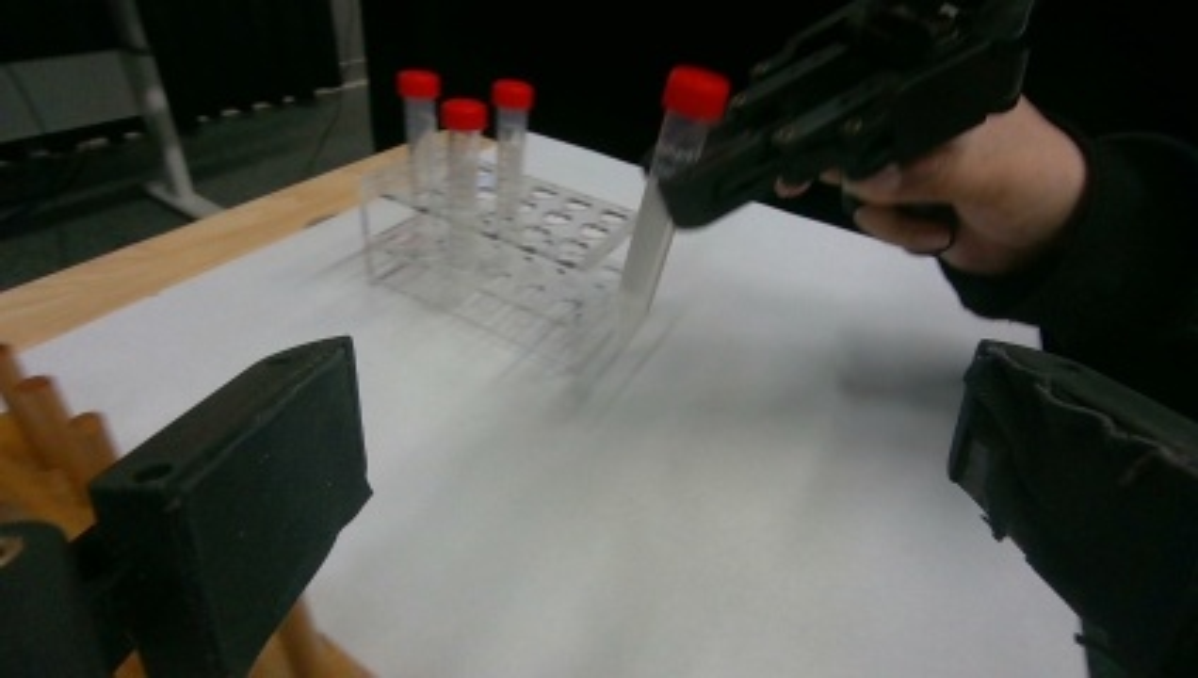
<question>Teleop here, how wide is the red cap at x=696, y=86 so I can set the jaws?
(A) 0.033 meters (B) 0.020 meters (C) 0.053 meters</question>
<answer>(B)</answer>
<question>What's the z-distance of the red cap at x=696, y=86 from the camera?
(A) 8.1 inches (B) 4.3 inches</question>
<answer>(A)</answer>
